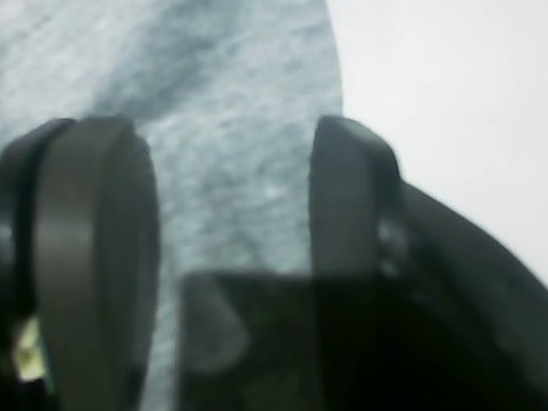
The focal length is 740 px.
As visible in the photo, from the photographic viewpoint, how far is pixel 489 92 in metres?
0.114

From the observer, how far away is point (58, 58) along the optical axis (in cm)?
11.8

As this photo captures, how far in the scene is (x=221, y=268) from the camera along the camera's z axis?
10.8 cm

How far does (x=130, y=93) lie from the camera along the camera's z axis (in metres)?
0.116

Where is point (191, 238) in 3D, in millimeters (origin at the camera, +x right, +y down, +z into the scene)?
(-12, 5, 109)

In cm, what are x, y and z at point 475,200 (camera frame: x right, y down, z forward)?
(3.1, -0.1, 11.4)

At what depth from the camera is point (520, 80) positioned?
0.375ft

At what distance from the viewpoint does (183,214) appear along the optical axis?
0.110m

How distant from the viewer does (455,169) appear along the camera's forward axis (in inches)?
4.51

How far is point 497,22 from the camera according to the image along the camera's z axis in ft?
0.376

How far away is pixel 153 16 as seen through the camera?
0.117m

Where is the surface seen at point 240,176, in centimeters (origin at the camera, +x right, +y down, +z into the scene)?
(-0.5, -0.4, 10.9)
